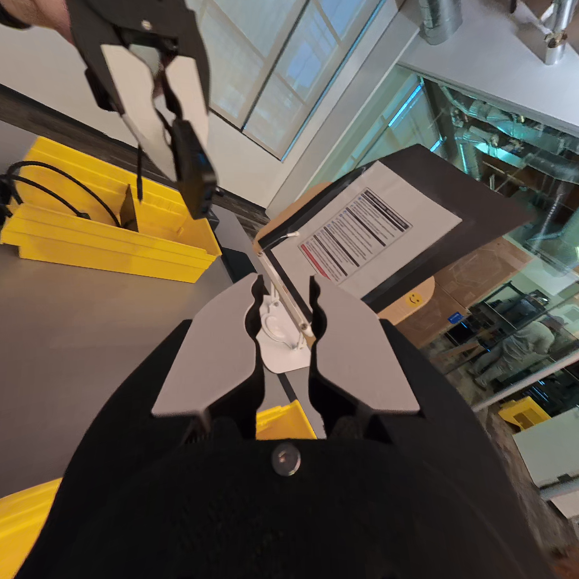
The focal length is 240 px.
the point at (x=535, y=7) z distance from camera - 2.1 meters
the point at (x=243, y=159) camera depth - 3.1 meters
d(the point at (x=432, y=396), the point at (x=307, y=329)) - 0.4 meters
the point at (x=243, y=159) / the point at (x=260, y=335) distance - 3.2 meters
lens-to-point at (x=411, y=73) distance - 2.9 meters
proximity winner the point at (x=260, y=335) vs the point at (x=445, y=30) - The point at (x=260, y=335)
